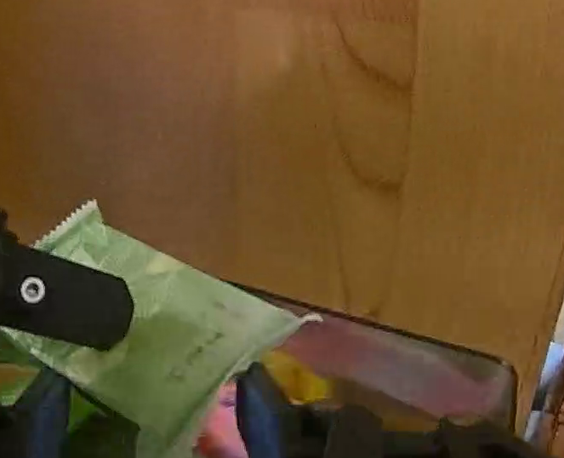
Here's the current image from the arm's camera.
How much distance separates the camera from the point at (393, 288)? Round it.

Approx. 33 cm.

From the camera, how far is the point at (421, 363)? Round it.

Approx. 22 cm.

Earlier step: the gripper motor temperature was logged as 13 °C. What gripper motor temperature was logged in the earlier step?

13 °C

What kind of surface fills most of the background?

A brown wood-grain surface

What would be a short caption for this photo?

Gripper holding a green packet

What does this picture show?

A black gripper holds a pale green packet with a serrated edge over a container of colourful items, beside a wood-grain surface.

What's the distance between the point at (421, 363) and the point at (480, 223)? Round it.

Approx. 10 cm.

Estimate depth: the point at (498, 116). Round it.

Approx. 27 cm.

